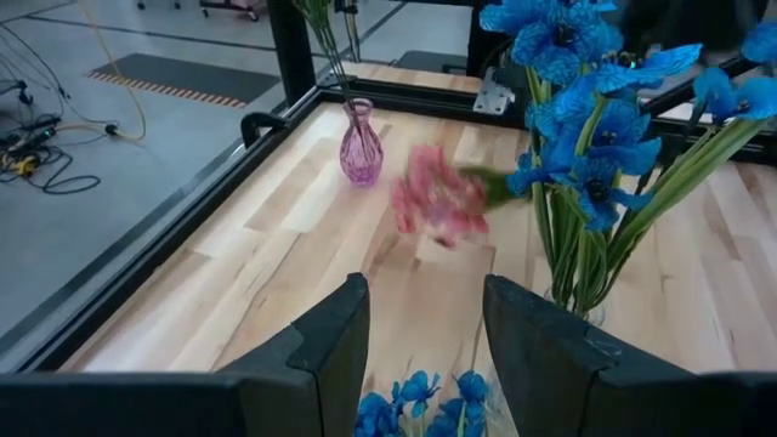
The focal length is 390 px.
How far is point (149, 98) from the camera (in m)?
2.68
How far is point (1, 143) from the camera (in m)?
2.27
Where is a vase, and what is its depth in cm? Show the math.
Pixel: (359, 147)
Edges: (361, 98), (361, 186)
Apparent size = 186 - 98 = 88 px
Real size ≈ 11.7 cm
Depth = focal length × real size / apparent size = 390 × 11.7 / 88 = 51.9 cm
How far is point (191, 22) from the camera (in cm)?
381.3
